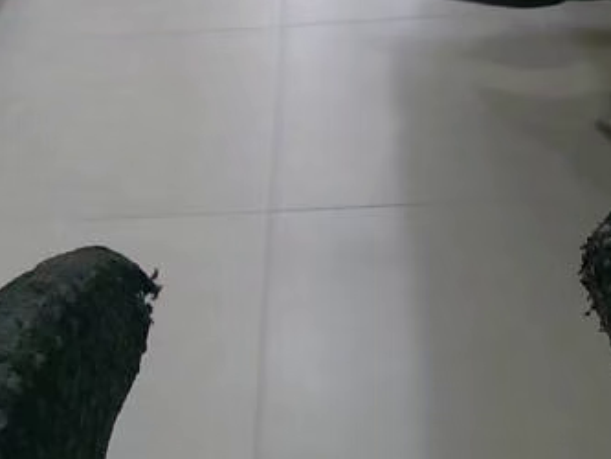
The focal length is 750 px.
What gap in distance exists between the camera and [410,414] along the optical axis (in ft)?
3.12

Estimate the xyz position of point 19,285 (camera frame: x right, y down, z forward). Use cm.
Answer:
(-3.3, 0.6, 8.7)

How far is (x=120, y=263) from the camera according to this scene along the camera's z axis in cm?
10.1

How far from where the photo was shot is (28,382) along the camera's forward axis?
0.07m

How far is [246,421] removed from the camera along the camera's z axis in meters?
0.96

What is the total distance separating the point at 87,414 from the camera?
3.22 inches

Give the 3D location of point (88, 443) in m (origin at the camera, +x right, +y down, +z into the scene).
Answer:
(-0.025, 0.025, 0.089)

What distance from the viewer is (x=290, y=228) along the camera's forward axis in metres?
1.18

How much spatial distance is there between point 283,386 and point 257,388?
0.03m

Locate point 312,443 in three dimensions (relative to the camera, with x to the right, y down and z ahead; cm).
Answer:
(1.0, 26.3, 93.5)

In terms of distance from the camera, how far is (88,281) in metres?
0.09

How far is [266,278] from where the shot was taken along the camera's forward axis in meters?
1.11

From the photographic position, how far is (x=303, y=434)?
94.4 centimetres
